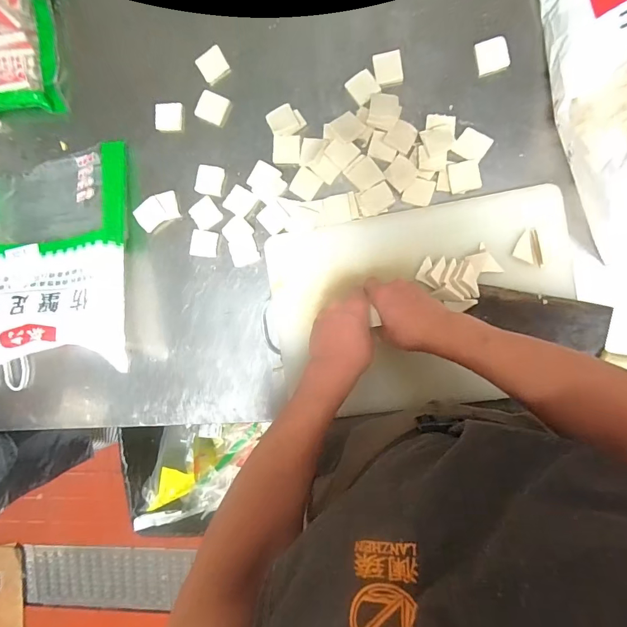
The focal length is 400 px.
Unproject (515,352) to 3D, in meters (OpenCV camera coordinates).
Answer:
(0.198, 0.038, 0.393)

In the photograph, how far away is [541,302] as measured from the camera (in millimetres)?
572

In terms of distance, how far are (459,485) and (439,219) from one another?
43.0cm

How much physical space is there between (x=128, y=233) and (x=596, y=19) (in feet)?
2.412

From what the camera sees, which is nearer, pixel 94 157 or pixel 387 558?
pixel 387 558

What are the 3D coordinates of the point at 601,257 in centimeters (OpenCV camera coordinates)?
(41.1, -8.0, 57.3)

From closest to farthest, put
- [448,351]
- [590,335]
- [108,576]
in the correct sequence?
[448,351] → [590,335] → [108,576]

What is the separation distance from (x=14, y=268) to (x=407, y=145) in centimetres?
66.3

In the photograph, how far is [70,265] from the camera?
2.144 feet

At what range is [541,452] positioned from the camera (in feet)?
0.879

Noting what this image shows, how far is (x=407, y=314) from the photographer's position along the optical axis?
0.478m

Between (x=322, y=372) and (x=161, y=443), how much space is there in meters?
0.631

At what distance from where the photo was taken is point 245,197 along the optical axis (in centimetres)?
65.4

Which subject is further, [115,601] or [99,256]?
[115,601]

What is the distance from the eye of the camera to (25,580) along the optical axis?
68.51 inches

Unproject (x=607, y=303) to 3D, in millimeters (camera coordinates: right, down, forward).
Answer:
(415, -14, 568)

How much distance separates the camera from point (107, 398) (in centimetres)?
73.4

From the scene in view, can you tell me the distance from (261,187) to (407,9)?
0.342 meters

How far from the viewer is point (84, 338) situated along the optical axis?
0.630m

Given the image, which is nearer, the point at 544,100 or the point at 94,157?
the point at 544,100

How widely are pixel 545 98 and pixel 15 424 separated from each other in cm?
107.7

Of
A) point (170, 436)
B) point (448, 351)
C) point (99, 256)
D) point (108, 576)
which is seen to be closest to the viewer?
point (448, 351)

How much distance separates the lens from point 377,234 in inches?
24.16
